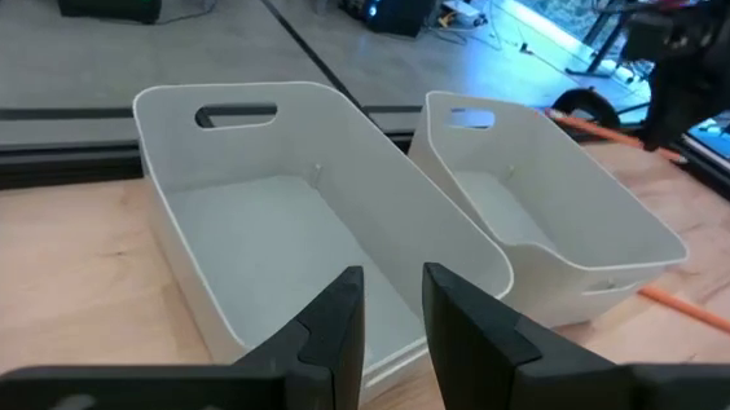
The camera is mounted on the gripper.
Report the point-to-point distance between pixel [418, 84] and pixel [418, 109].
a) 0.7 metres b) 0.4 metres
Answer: b
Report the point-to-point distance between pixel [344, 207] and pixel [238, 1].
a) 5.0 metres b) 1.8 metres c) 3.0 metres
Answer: c
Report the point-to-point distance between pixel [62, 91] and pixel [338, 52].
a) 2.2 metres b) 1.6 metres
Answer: b
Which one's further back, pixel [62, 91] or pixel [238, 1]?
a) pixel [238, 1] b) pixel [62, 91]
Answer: a
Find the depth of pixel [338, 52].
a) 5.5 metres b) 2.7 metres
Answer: b
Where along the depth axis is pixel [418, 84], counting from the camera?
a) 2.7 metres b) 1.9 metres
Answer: a
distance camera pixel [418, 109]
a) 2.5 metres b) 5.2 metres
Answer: a
